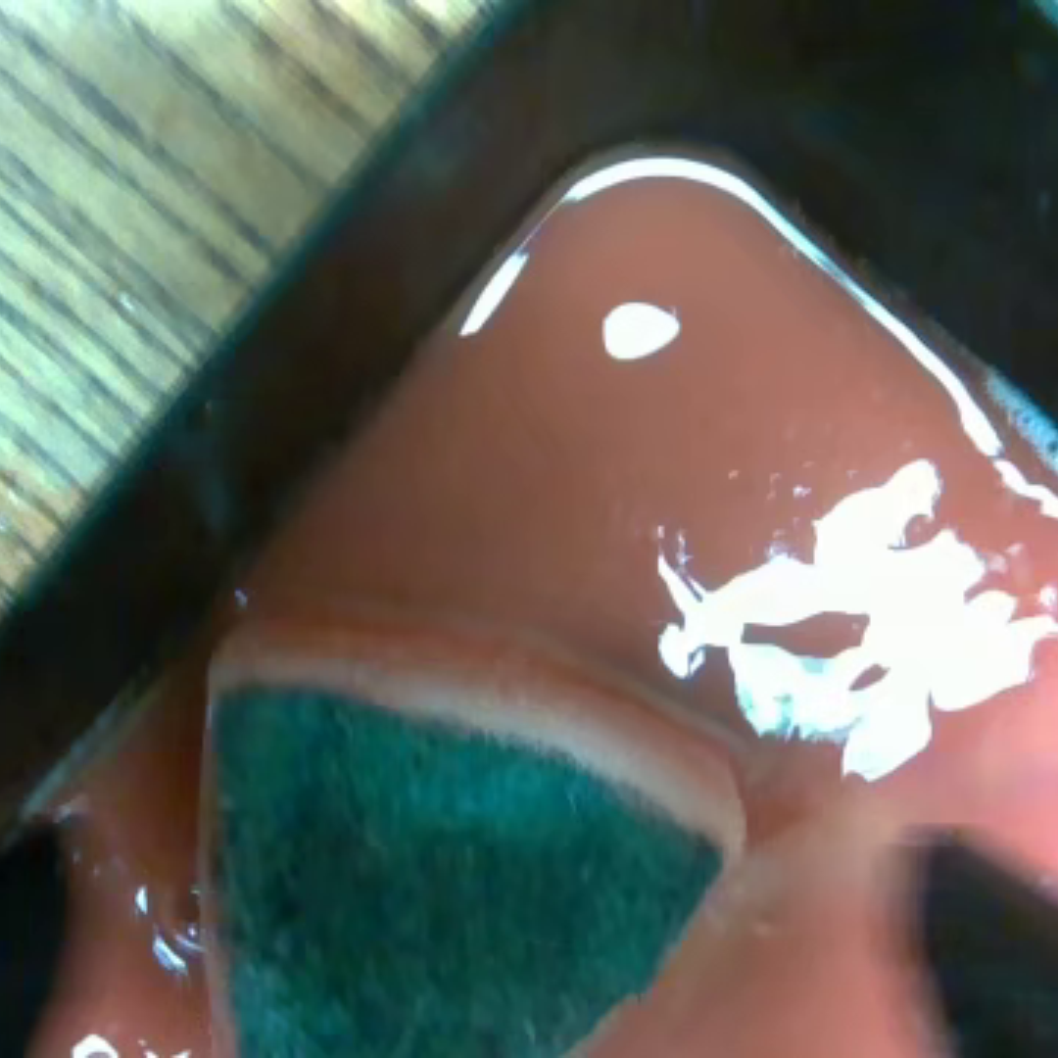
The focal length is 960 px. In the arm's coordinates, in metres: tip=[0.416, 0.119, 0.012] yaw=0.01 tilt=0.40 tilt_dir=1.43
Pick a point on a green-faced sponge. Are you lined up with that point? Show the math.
Green-faced sponge: at (439, 865)
Where the gripper would land: (487, 867)
Error right in the image: about -0.005 m
Error up in the image: about 0.000 m
Image right, in the arm's axes = (cos(yaw), sin(yaw)) = (cos(0.01), sin(0.01)) = (1.000, 0.010)
Image up, in the arm's axes = (-sin(yaw), cos(yaw)) = (-0.010, 1.000)
Move = error right * image right + error up * image up = -0.005 * (1.000, 0.010) + 0.000 * (-0.010, 1.000) = (-0.005, 0.000) m
Goal = tip + move = (0.416, 0.119) + (-0.005, 0.000) = (0.411, 0.119) m
Length of the move = sqrt((-0.005)^2 + 0.000^2) = 0.005 m
Lined up (within 0.02 m)? 0.005 < 0.02, so yes
